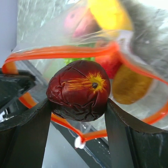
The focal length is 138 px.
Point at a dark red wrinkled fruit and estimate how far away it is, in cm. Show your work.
Location: (80, 89)
Opposite edges: (48, 84), (109, 95)
Apparent size = √((109 - 48)² + (95 - 84)²) = 62 px
True size ≈ 5.8 cm
Depth = focal length × true size / apparent size = 138 × 5.8 / 62 = 12.9 cm
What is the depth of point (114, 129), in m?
0.10
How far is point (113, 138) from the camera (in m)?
0.10
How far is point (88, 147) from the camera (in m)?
0.41
